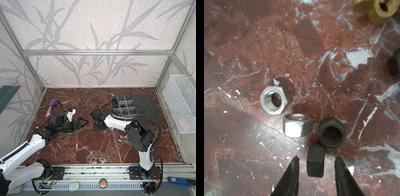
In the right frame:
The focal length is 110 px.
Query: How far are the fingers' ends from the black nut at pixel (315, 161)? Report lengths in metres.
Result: 0.007 metres
